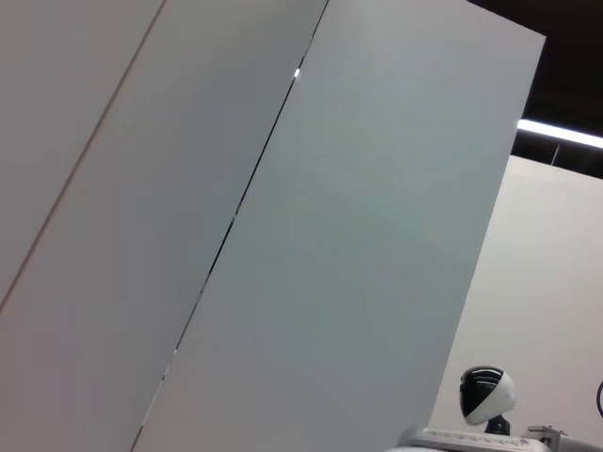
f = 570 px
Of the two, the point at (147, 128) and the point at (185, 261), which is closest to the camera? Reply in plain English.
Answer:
In this photo, of the point at (147, 128) and the point at (185, 261), the one closer to the camera is the point at (147, 128).
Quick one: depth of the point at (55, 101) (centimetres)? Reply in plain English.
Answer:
The distance from the camera to the point at (55, 101) comes out to 44.9cm.
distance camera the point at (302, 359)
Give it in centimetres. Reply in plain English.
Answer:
The estimated depth of the point at (302, 359) from the camera is 83.9cm.
